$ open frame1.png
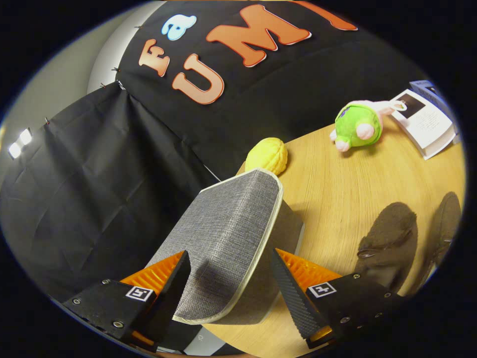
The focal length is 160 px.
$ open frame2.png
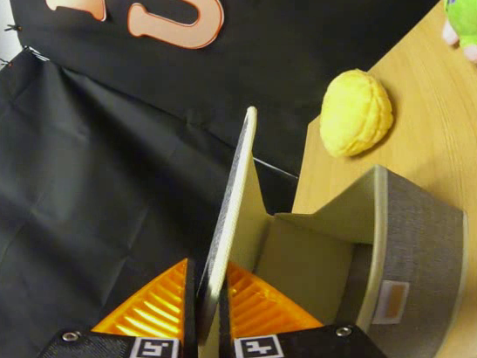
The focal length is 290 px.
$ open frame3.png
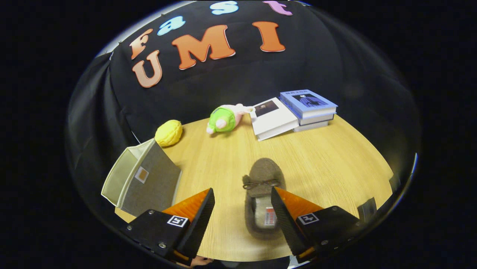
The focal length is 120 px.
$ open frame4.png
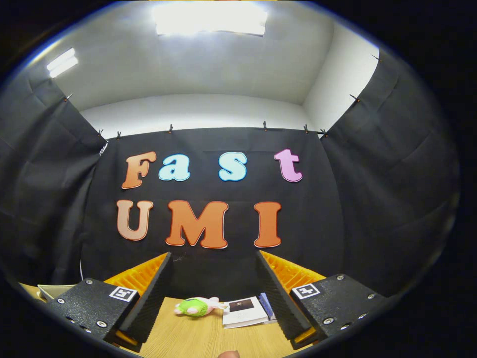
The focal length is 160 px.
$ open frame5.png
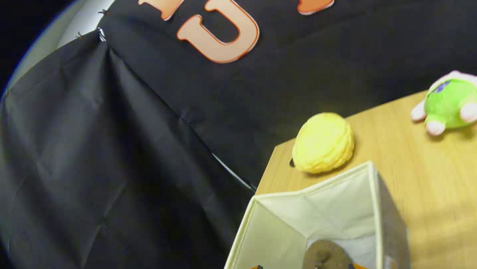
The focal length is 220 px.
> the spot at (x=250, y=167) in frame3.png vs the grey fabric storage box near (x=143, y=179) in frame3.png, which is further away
the spot at (x=250, y=167) in frame3.png
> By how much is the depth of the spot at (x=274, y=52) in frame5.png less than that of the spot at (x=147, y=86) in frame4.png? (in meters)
1.462 m
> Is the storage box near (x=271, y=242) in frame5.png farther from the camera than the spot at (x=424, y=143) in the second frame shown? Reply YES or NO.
NO
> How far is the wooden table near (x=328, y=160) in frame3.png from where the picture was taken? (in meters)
0.281 m
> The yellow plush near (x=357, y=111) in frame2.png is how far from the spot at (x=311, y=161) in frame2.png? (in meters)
0.346 m
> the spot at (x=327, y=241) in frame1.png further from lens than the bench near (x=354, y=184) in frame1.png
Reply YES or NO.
NO
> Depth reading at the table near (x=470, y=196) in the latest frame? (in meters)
0.173 m
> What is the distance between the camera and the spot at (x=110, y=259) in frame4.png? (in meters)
0.694 m
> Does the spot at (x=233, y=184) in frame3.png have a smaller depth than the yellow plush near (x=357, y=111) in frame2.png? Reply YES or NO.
YES
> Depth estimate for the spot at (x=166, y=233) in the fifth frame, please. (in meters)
0.735 m
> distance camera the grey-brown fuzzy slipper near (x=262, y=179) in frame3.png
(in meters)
0.223 m
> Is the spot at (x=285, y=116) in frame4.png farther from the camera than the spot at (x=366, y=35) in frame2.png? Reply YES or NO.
YES
